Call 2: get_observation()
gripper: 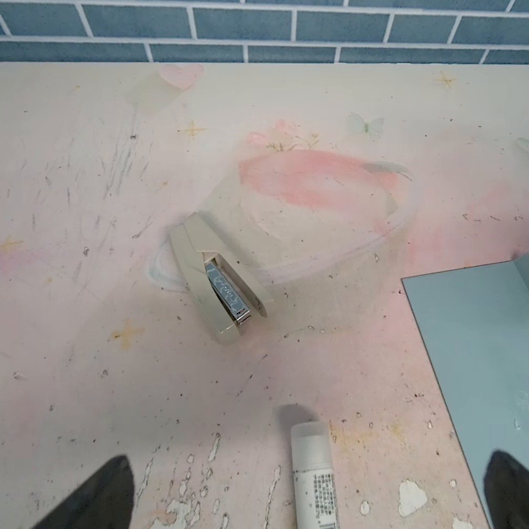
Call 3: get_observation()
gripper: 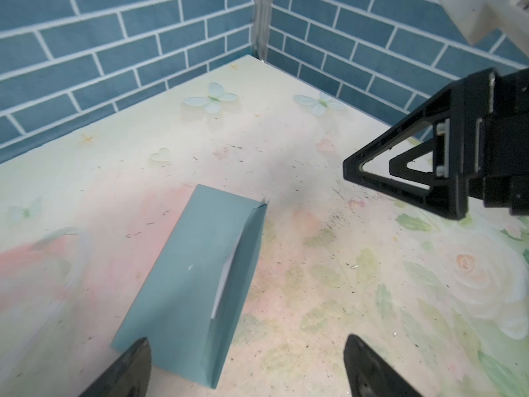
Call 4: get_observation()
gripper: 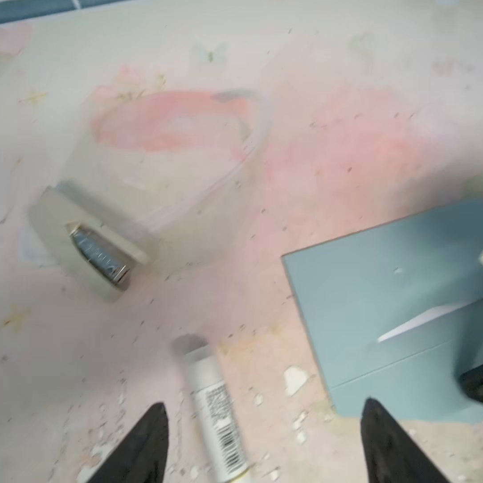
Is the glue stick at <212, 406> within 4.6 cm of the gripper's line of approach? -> No
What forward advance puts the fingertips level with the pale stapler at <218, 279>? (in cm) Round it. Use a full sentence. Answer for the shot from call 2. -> Counting only the direction the gripper points, the pale stapler at <218, 279> is ahead of the jaw tips by 18 cm.
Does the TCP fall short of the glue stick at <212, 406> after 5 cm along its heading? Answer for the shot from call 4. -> Yes
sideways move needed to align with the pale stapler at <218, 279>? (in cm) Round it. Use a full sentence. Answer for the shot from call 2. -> The lateral move that lines the hand up with the pale stapler at <218, 279> is 7 cm left.
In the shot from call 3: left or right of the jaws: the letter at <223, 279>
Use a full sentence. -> To line up with the letter at <223, 279>, the gripper must shift left.
